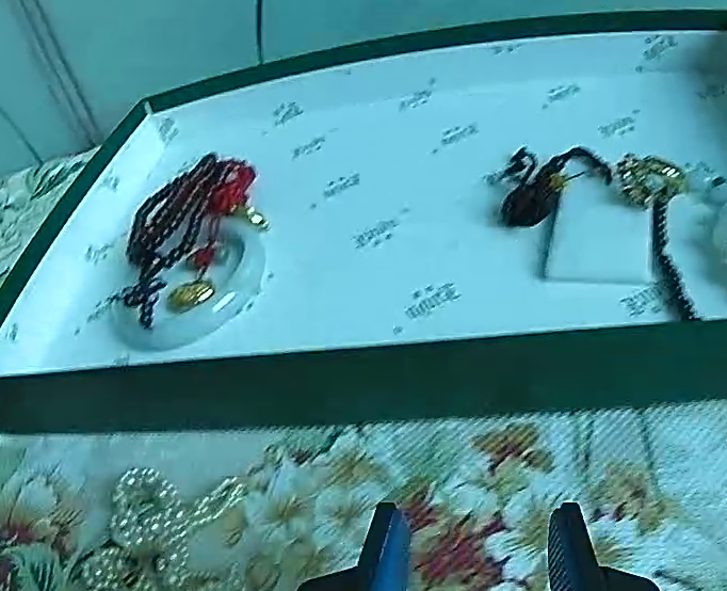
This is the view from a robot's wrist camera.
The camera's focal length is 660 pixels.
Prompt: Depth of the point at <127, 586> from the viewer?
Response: about 0.171 m

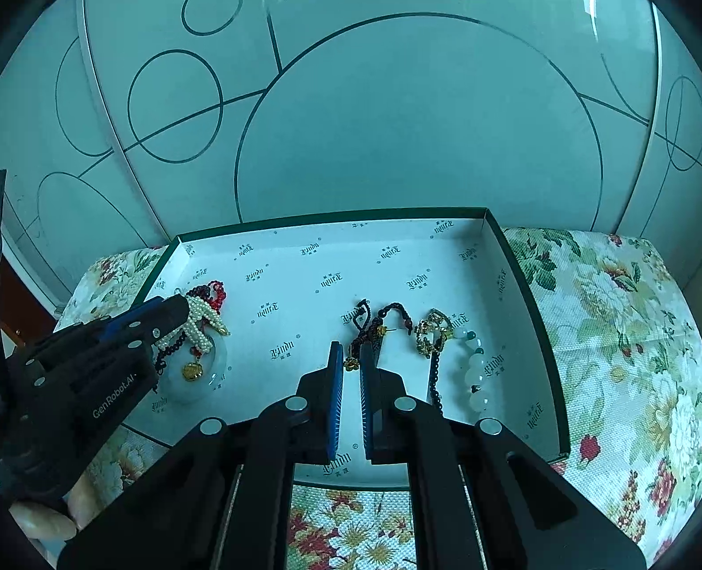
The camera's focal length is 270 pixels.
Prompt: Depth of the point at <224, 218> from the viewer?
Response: about 0.335 m

